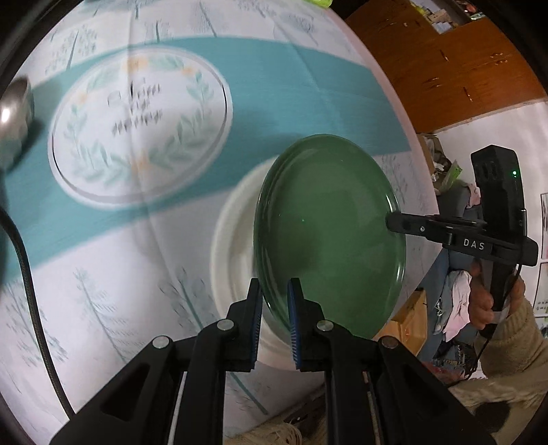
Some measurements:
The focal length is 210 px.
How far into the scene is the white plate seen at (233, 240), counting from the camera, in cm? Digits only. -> 19.1
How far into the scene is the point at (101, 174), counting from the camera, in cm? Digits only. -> 13.6
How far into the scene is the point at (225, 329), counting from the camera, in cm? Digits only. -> 7.2
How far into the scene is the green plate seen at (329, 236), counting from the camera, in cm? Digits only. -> 17.8
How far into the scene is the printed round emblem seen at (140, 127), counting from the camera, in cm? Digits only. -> 15.4
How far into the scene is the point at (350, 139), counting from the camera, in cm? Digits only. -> 28.3
